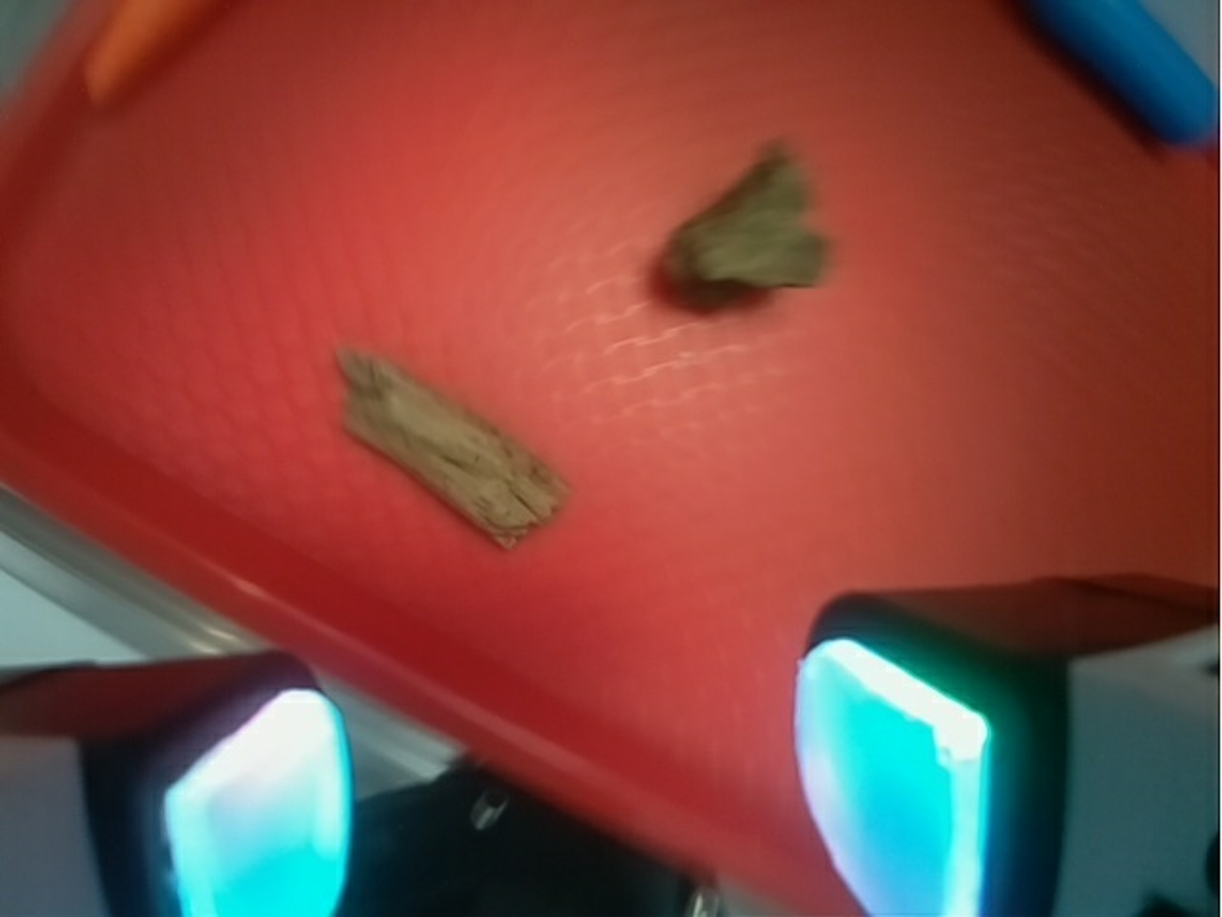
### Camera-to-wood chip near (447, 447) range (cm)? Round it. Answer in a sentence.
Seen from the camera, the wood chip near (447, 447) lies at a depth of 18 centimetres.

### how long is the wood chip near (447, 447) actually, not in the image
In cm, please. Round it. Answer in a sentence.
Judging from the image, the wood chip near (447, 447) is about 7 centimetres long.

